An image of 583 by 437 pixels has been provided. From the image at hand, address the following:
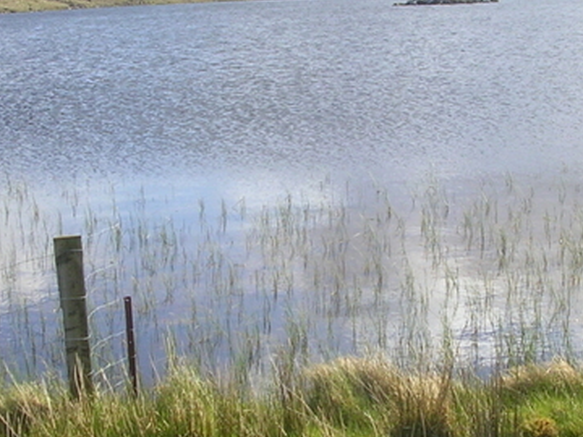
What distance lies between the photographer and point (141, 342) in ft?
33.7

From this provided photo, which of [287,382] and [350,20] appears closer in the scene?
[287,382]

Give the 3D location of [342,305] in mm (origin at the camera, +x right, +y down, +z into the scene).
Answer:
(535, 900, 11172)

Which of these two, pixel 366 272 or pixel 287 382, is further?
pixel 366 272

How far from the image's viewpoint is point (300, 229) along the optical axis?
1424 centimetres

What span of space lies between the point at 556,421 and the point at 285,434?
6.81ft

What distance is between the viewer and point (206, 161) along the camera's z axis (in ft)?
65.4

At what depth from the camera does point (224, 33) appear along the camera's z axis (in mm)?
63707

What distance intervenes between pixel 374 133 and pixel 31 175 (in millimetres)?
7000

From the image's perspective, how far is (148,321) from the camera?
35.7ft

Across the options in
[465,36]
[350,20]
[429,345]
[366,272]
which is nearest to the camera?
[429,345]

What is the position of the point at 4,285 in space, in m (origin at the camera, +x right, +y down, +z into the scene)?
(-3.27, 0.76, 12.44)

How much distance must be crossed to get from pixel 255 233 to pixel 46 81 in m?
25.3

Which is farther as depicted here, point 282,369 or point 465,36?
point 465,36

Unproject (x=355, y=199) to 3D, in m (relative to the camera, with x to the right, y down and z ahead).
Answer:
(0.96, -0.28, 15.94)

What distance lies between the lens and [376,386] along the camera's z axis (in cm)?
779

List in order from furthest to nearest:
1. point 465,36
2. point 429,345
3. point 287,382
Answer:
point 465,36, point 429,345, point 287,382

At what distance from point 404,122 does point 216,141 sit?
426 centimetres

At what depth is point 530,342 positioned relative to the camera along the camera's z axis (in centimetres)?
956

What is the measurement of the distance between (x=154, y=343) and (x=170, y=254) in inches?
122

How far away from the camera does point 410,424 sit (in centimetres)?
616

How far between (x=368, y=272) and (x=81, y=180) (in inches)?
307

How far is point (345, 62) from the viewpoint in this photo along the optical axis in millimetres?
39495
